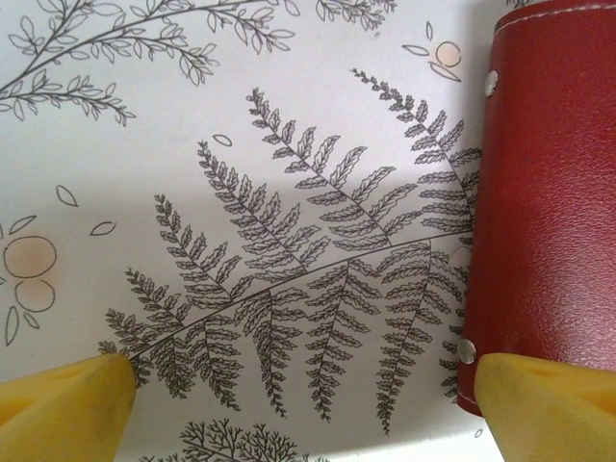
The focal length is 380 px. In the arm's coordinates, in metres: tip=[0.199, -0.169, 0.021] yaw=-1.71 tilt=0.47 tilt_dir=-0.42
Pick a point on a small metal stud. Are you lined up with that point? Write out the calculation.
Small metal stud: pixel (467, 351)
Where the gripper would land: (312, 354)
Offset right in the picture ≈ 0.042 m
Offset up in the picture ≈ 0.000 m
Picture right, in the arm's axes = (cos(yaw), sin(yaw)) = (cos(-1.71), sin(-1.71)) = (-0.139, -0.990)
Picture up, in the arm's axes = (-sin(yaw), cos(yaw)) = (0.990, -0.139)
Move = offset right * picture right + offset up * picture up = 0.042 * (-0.139, -0.990) + 0.000 * (0.990, -0.139) = (-0.006, -0.042) m
Target = tip + move = (0.199, -0.169) + (-0.006, -0.042) = (0.193, -0.211) m
Distance to move = sqrt((-0.006)^2 + (-0.042)^2) = 0.042 m
Lined up (within 0.02 m)? 0.042 >= 0.02, so no
